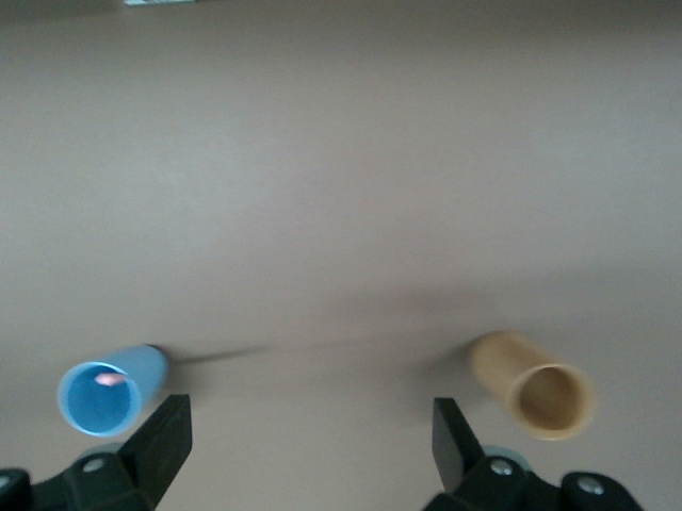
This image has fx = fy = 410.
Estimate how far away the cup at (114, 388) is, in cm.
43.2
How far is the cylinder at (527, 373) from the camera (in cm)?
46.2
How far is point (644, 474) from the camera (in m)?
0.549
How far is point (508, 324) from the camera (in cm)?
52.8
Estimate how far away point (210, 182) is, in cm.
50.7
